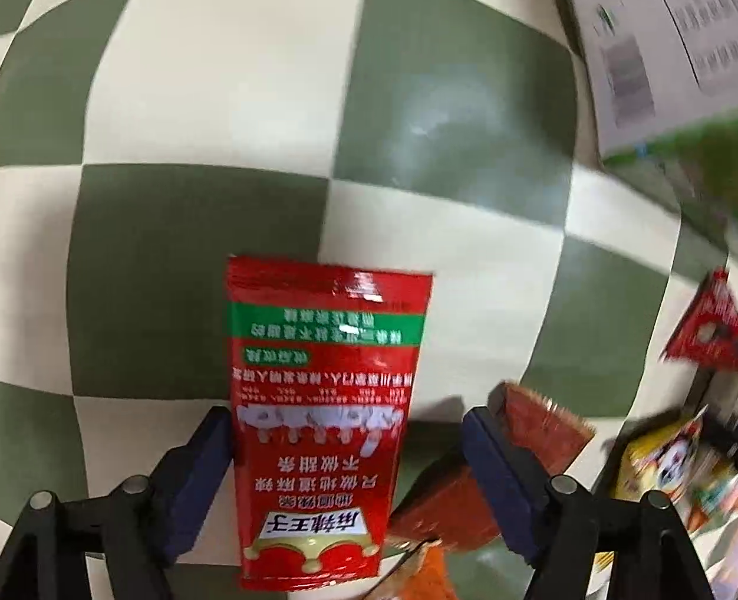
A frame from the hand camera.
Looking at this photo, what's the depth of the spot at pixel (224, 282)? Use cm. 10.0 cm
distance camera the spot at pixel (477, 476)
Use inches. 3.8 in
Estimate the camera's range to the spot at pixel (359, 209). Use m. 0.107 m
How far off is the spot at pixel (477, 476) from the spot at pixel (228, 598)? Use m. 0.139 m
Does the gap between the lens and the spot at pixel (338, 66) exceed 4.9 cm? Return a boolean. true
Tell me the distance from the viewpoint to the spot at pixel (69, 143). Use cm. 7.9 cm
